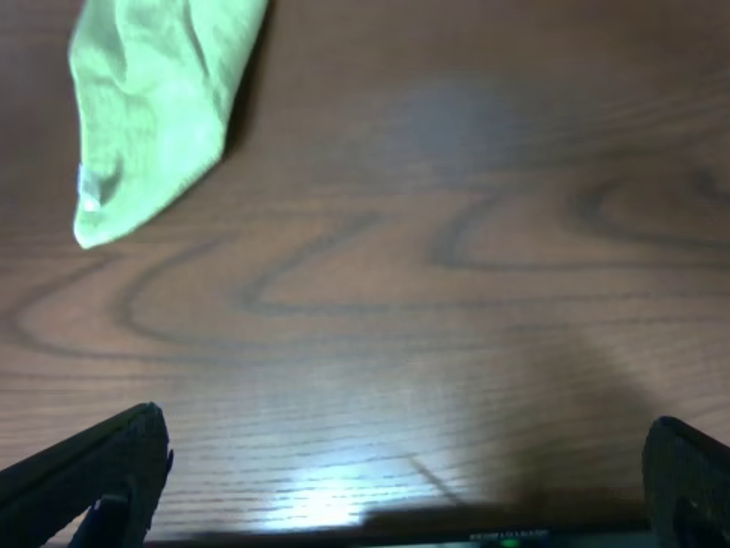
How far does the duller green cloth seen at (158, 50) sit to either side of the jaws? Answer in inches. left: 6.3 in
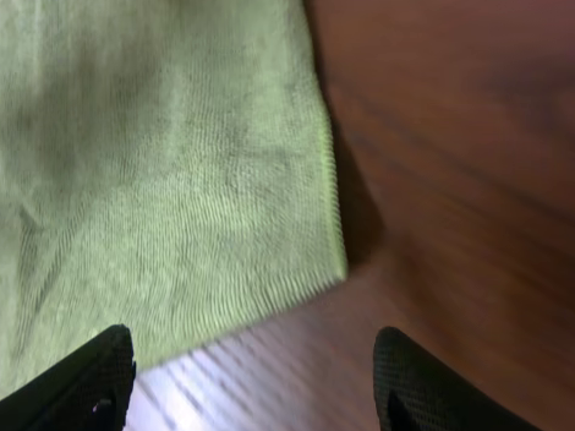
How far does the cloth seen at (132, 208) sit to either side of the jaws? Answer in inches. left: 2.4 in
